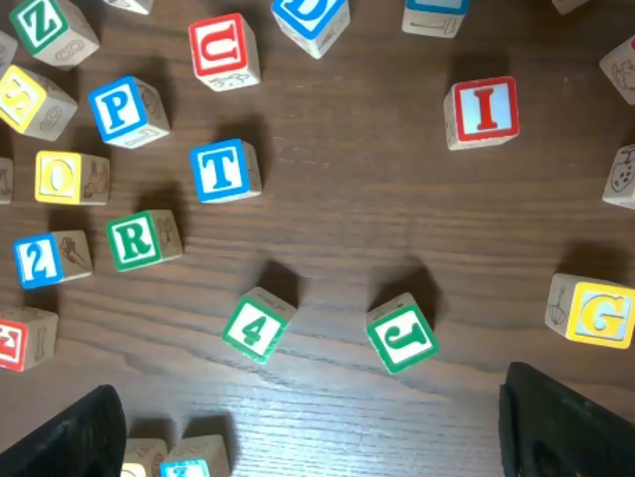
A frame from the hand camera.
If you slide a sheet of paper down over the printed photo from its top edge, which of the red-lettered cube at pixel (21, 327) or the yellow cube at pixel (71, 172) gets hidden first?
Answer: the yellow cube
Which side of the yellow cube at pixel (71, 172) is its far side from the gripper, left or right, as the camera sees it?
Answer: left
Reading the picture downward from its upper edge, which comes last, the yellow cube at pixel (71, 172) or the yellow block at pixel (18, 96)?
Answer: the yellow cube
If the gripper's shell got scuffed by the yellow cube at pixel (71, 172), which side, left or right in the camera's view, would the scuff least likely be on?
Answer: right
